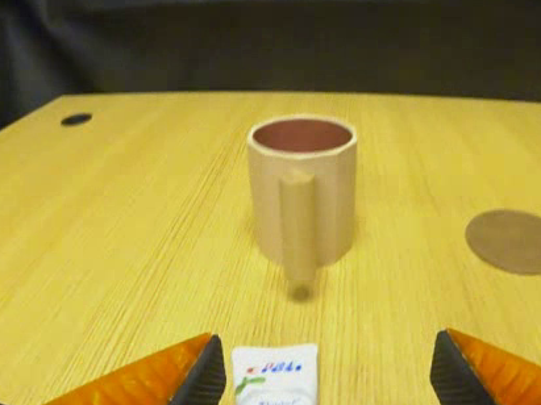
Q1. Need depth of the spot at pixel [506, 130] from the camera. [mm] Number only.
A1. 481

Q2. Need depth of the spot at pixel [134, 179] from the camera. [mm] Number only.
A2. 415

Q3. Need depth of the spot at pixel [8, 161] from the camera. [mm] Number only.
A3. 470

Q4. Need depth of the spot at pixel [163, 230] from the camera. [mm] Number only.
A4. 339

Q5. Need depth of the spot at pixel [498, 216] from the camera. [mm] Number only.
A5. 325

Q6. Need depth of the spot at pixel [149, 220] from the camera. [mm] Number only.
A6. 352

